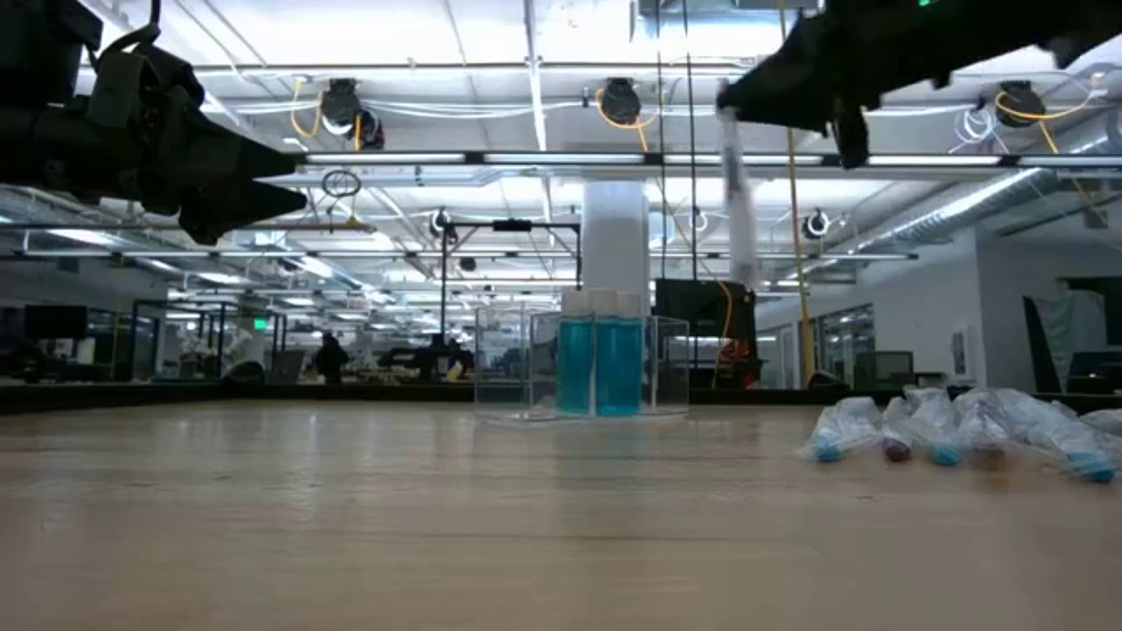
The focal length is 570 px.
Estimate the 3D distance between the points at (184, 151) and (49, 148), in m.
0.084
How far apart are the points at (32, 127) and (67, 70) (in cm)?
5.5
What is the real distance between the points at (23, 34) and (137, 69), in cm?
12.3
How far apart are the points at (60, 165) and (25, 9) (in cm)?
10.6
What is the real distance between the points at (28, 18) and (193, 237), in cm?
16.6
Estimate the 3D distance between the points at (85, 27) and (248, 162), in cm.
16.5
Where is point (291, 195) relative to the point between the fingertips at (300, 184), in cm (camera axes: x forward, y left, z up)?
2.4, 1.8, -0.3
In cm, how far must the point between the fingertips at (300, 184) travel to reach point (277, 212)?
3.8
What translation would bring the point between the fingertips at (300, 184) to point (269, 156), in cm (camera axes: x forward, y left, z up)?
-3.8, 0.5, 1.1
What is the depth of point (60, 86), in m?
0.402
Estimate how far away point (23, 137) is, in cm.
36.3
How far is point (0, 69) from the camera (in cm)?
37.3
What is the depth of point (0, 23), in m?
0.366
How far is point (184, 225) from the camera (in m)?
0.453
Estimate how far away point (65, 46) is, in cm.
39.1
